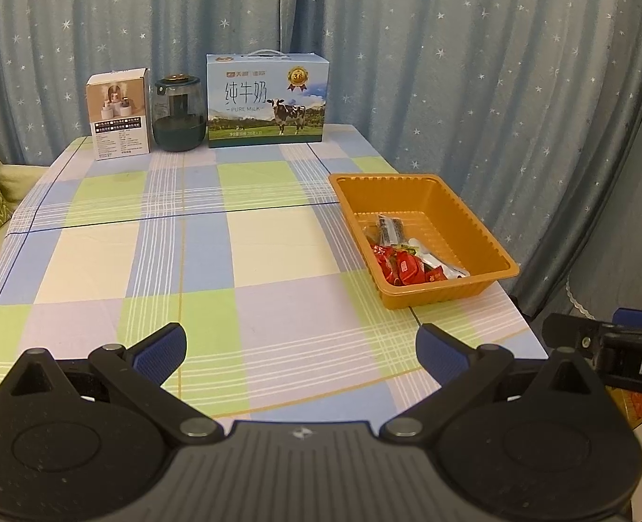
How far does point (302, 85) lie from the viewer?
2.364 ft

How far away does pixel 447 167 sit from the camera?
3.558ft

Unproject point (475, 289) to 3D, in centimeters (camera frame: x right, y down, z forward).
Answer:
(21.2, 4.0, 45.1)

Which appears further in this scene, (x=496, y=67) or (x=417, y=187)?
(x=496, y=67)

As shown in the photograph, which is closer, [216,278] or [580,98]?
[216,278]

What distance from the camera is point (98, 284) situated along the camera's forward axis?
0.411m

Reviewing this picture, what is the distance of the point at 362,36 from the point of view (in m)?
0.828

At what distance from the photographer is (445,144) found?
101.3 cm

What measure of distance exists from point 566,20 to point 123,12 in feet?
4.493

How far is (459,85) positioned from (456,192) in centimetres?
42.7

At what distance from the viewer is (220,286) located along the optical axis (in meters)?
0.445

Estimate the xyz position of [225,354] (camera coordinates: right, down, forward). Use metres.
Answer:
(-0.104, 0.104, 0.369)

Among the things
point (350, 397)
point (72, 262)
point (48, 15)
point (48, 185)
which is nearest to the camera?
point (350, 397)

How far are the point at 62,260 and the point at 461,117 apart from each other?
1.102 m

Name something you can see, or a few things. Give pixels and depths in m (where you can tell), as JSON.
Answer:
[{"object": "checked tablecloth", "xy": [132, 249], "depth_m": 0.472}, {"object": "small white product box", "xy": [119, 115], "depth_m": 0.623}, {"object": "blue milk carton case", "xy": [267, 101], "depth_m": 0.719}, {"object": "dark glass jar", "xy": [178, 115]}]

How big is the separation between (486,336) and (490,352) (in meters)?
0.383

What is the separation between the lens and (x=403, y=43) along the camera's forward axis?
0.823 metres

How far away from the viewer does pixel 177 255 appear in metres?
0.477
